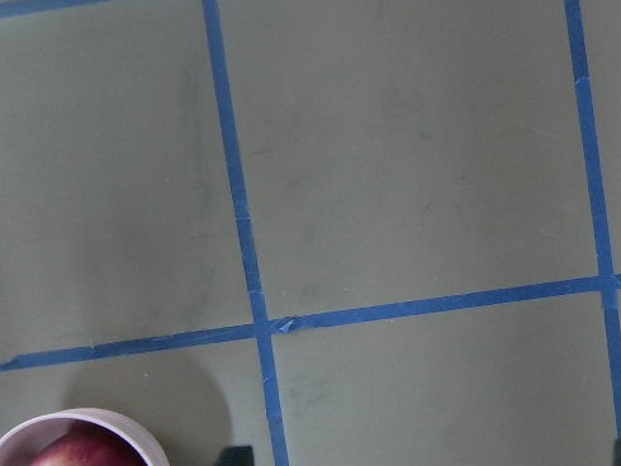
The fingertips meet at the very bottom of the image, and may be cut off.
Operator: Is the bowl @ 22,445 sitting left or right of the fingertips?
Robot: left
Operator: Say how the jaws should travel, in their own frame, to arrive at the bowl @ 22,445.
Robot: 9.8 inches to the left; 3.7 inches down; 8.1 inches forward
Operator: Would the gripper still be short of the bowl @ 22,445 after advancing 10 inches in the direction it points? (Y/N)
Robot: N
